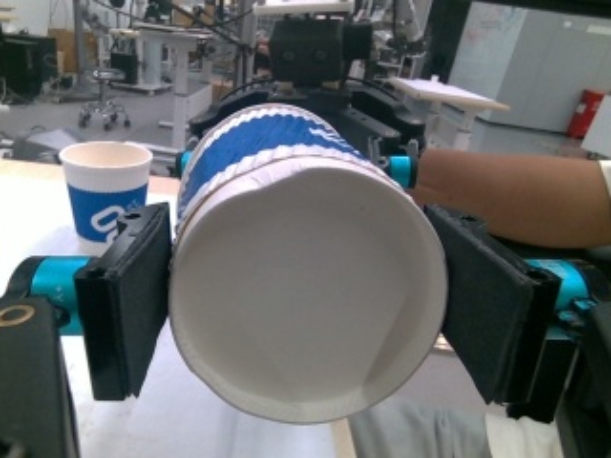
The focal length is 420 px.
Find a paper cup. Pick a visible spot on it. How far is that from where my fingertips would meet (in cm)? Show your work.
Where the fingertips would meet: pixel (293, 256), depth ≈ 11.4 cm
Paper cup: pixel (310, 268), depth ≈ 8.7 cm
Forward = object depth - fingertip depth = 8.7 - 11.4 = -2.7 cm
Right of the fingertips ≈ 0.1 cm
Down from the fingertips ≈ 0.1 cm
Total distance = √(forward² + right² + down²) = √((-2.7)² + 0.1² + 0.1²) = 2.7 cm
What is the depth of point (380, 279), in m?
0.087
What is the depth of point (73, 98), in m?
3.950
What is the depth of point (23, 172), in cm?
56.6
